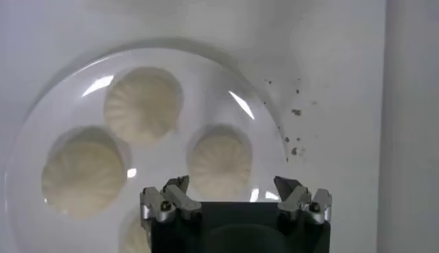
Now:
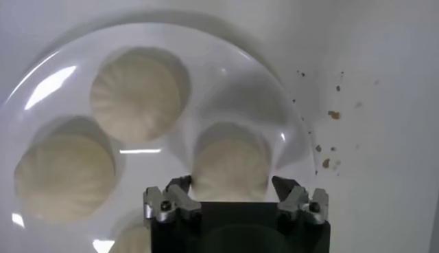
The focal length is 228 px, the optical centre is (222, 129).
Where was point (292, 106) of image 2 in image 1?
[264, 107]
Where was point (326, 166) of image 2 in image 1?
[294, 153]
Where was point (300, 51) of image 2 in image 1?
[266, 64]
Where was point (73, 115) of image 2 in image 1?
[87, 126]
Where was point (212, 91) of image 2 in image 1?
[201, 99]
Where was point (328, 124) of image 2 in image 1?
[293, 120]
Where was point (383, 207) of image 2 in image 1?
[342, 182]
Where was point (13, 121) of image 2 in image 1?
[37, 133]
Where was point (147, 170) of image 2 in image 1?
[150, 167]
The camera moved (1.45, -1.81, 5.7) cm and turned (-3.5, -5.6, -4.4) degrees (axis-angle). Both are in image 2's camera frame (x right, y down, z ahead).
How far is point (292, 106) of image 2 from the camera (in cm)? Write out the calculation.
In image 1: (264, 107)
Lens distortion: small
With the camera's turn undone = (264, 107) rotated by (3.5, 5.6, 4.4) degrees = (290, 96)
Parallax in y = 96 − 106 = -10 px
Pixels from centre = 96 − 129 = -33 px
Depth = (focal length × move down − pixels from centre × move ahead) / parallax = (228 × (-1.81) − (-33) × 5.7) / (-10) = (-412.68 − (-188.1)) / (-10) = -224.58 / (-10) = 22.5 cm
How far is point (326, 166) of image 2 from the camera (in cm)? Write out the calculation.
In image 1: (294, 153)
Lens distortion: small
With the camera's turn undone = (294, 153) rotated by (3.5, 5.6, 4.4) degrees = (317, 146)
Parallax in y = 146 − 166 = -20 px
Pixels from centre = 146 − 129 = 17 px
Depth = (focal length × move down − pixels from centre × move ahead) / parallax = (228 × (-1.81) − 17 × 5.7) / (-20) = (-412.68 − 96.9) / (-20) = -509.58 / (-20) = 25.5 cm
